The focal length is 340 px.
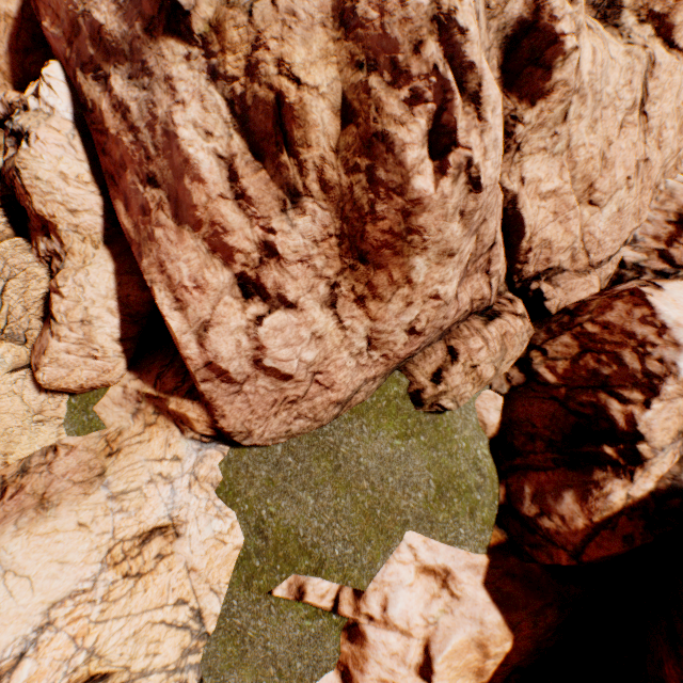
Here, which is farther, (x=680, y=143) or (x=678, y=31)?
(x=680, y=143)

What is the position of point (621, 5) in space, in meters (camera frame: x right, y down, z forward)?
(5.12, -6.14, 6.25)

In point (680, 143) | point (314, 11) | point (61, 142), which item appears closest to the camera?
point (314, 11)

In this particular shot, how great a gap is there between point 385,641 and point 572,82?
382 inches

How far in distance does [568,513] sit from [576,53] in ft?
24.0

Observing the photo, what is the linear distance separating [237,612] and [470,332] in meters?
6.74

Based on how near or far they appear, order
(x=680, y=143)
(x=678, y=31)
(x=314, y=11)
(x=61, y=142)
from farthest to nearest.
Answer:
(x=680, y=143)
(x=678, y=31)
(x=61, y=142)
(x=314, y=11)

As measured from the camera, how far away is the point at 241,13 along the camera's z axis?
172 inches

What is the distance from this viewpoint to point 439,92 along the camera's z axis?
3.96 m

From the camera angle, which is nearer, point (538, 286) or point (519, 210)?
point (519, 210)

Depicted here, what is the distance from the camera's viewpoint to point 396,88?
4055 millimetres

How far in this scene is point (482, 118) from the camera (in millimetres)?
4035

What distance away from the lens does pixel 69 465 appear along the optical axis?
606 cm

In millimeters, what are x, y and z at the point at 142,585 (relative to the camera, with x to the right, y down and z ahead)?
(-3135, 3841, 5379)

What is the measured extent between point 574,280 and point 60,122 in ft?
32.9

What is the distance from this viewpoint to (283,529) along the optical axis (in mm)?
6285

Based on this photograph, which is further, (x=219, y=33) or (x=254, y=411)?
(x=254, y=411)

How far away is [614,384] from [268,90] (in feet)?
23.2

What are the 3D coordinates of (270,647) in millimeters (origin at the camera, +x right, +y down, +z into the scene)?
(-1274, 5487, 6129)

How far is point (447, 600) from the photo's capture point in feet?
19.9

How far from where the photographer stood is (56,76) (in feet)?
18.5

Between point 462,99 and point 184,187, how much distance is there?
12.4 ft

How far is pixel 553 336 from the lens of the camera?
7.07 metres
